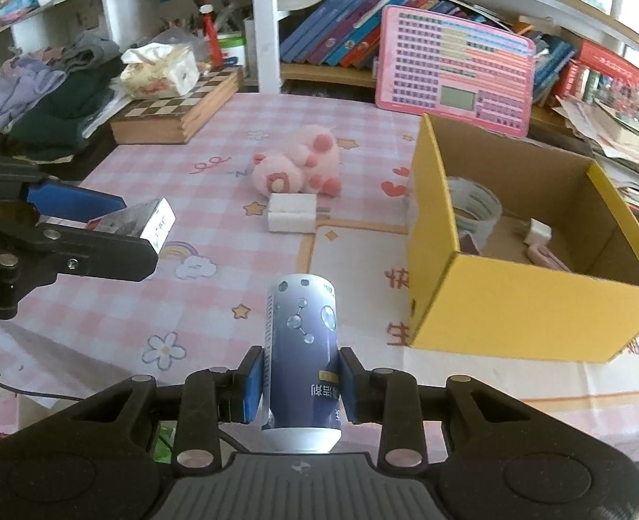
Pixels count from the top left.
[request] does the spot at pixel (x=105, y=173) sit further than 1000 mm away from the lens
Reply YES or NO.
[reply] NO
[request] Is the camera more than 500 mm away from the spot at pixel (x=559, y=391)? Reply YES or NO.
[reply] NO
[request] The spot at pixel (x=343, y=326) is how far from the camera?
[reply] about 305 mm
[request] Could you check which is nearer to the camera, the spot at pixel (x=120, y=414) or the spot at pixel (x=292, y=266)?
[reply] the spot at pixel (x=120, y=414)
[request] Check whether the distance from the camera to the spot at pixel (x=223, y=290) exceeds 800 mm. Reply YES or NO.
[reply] NO
